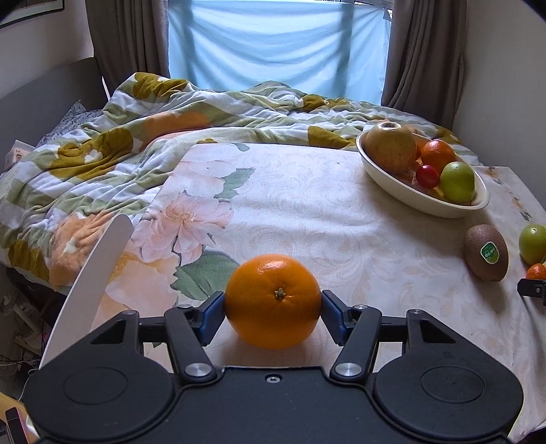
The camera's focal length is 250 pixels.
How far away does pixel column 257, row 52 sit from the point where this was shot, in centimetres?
116.6 centimetres

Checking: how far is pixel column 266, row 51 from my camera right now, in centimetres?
115.9 centimetres

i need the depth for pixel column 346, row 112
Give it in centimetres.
93.3 centimetres

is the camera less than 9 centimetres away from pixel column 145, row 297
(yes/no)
no

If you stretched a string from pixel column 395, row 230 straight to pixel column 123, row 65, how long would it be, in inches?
61.4 inches

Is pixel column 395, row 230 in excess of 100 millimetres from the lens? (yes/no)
yes

